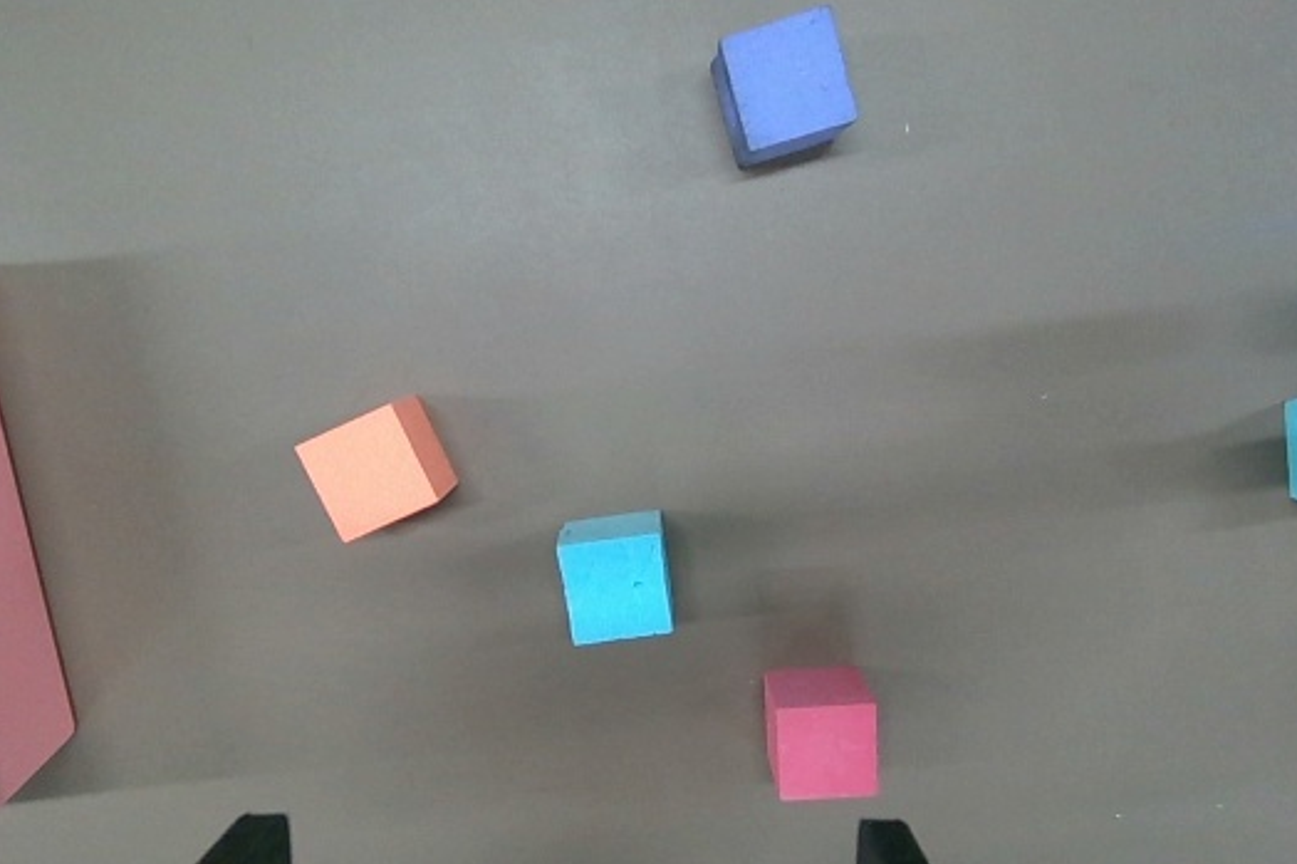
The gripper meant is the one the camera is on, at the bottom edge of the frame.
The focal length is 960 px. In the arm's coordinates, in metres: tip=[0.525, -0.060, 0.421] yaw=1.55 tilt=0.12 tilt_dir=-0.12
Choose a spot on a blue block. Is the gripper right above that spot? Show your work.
Blue block: at (612, 555)
Spot straight below the gripper: (629, 434)
Error right in the picture ≈ -0.009 m
Error up in the picture ≈ -0.056 m
Picture right, in the arm's axes = (cos(yaw), sin(yaw)) = (cos(1.55), sin(1.55)) = (0.021, 1.000)
Picture up, in the arm's axes = (-sin(yaw), cos(yaw)) = (-1.000, 0.021)
Move = error right × picture right + error up × picture up = -0.009 × (0.021, 1.000) + (-0.056) × (-1.000, 0.021) = (0.056, -0.010) m
New position = tip + move = (0.525, -0.060) + (0.056, -0.010) = (0.581, -0.070) m
Length of the move = √(0.056² + (-0.010)²) = 0.057 m
Lined up (within 0.02 m)? 0.057 ≥ 0.02, so no
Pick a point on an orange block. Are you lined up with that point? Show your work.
Orange block: at (379, 469)
Spot straight below the gripper: (629, 434)
Error right in the picture ≈ -0.136 m
Error up in the picture ≈ -0.007 m
Picture right, in the arm's axes = (cos(yaw), sin(yaw)) = (cos(1.55), sin(1.55)) = (0.021, 1.000)
Picture up, in the arm's axes = (-sin(yaw), cos(yaw)) = (-1.000, 0.021)
Move = error right × picture right + error up × picture up = -0.136 × (0.021, 1.000) + (-0.007) × (-1.000, 0.021) = (0.004, -0.136) m
New position = tip + move = (0.525, -0.060) + (0.004, -0.136) = (0.529, -0.196) m
Length of the move = √(0.004² + (-0.136)²) = 0.136 m
Lined up (within 0.02 m)? 0.136 ≥ 0.02, so no
